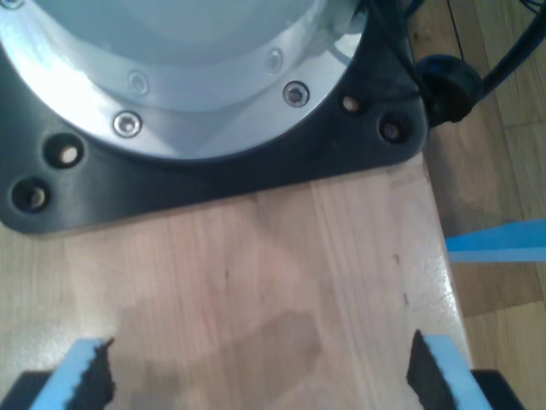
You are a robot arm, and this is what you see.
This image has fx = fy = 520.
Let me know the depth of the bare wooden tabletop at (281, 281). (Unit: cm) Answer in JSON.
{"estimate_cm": 18.3}
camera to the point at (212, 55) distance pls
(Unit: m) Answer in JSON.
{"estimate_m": 0.100}
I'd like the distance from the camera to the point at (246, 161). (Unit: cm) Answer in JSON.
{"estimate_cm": 16.1}
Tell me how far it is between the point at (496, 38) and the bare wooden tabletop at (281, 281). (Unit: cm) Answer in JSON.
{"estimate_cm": 108.1}
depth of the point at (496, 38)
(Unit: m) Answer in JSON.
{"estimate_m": 1.087}
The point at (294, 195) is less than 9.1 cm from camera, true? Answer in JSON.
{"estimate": false}
